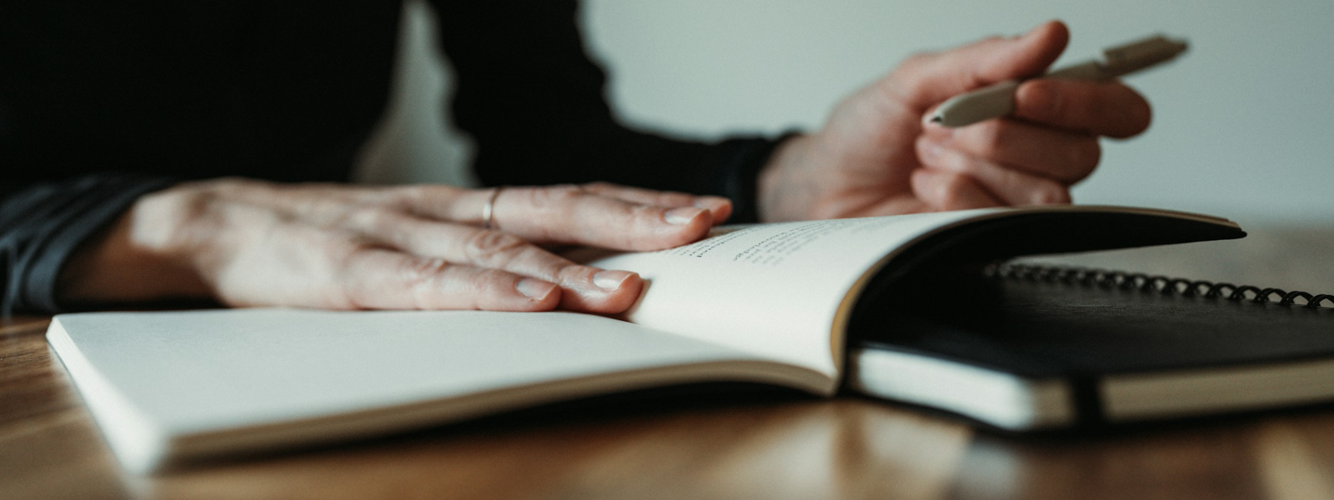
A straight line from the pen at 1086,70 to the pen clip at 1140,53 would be 17mm long.
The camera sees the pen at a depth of 297mm.
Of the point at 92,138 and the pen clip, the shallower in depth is the pen clip.
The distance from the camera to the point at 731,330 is 175mm.
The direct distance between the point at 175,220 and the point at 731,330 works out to 181mm.
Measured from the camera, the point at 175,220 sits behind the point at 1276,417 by 133mm.
